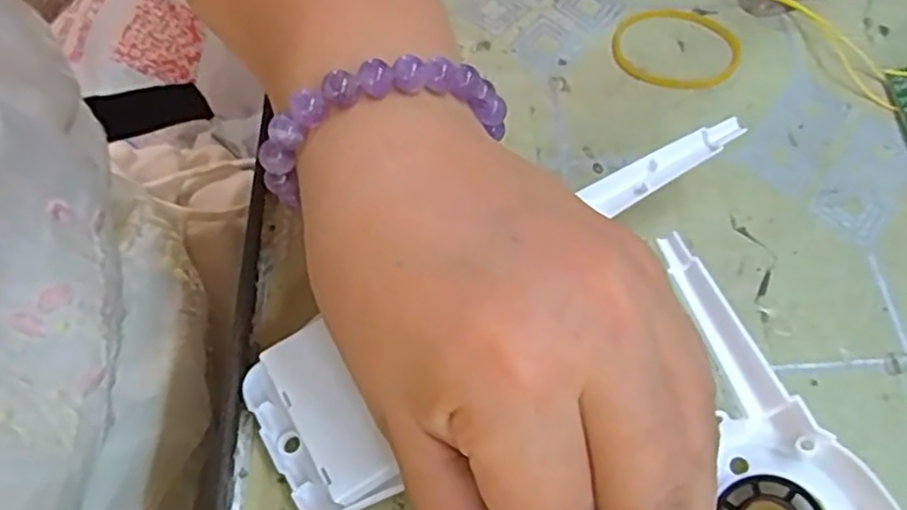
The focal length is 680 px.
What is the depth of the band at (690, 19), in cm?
26.9
